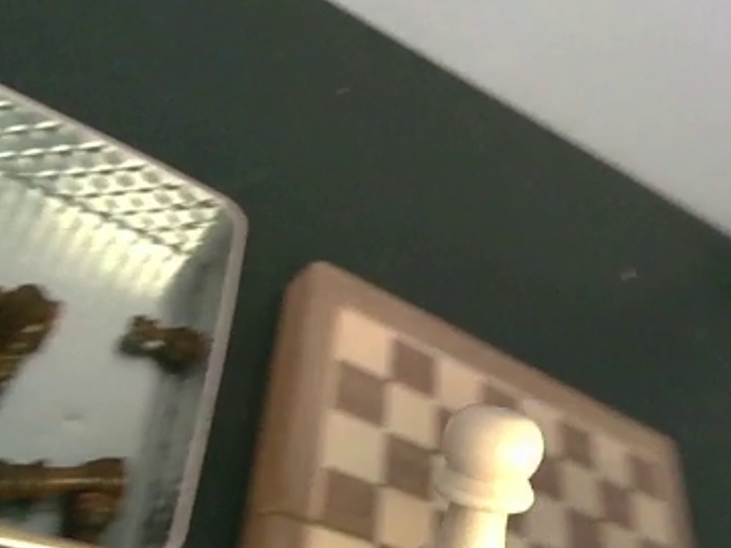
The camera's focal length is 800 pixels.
farthest of the pale cream turned-wood pawn @ column 485, row 467 and the spot at column 62, row 214: the spot at column 62, row 214
distance from camera to the spot at column 53, row 202: 37.6 centimetres
depth of the spot at column 656, row 510: 47.6 centimetres
depth at the spot at column 157, row 186: 36.9 centimetres
the spot at column 634, row 432 z-depth: 50.7 centimetres
the spot at column 685, row 41 distance from viewpoint: 70.6 centimetres
